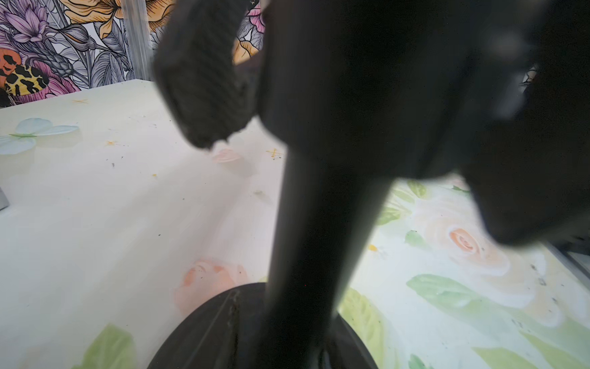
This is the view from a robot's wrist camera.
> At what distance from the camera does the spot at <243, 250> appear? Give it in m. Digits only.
0.175
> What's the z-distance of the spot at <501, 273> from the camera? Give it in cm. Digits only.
19.7
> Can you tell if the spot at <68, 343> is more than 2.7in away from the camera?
Yes
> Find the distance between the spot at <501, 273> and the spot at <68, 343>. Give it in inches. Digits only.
11.6
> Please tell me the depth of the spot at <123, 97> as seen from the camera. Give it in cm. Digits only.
41.5
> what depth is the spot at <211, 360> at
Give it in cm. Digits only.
6.2
